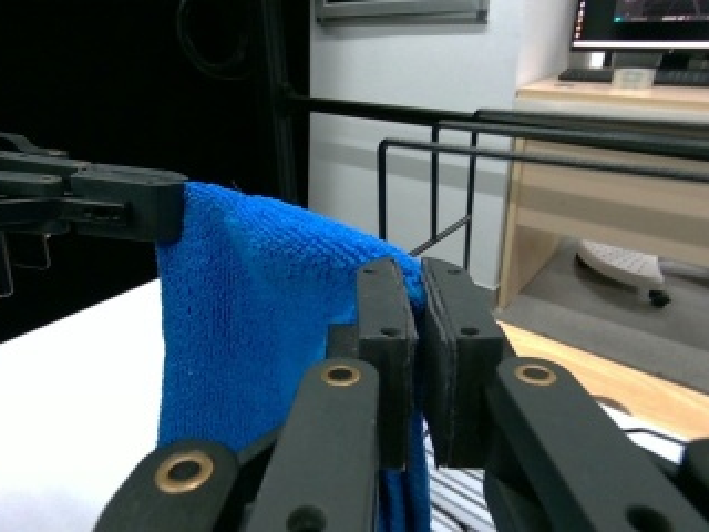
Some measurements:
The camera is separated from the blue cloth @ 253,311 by 7 in.
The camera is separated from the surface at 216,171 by 65 in.
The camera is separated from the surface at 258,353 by 7 in.
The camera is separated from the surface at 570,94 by 50 in.
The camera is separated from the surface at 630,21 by 59 in.
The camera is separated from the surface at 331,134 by 74 in.
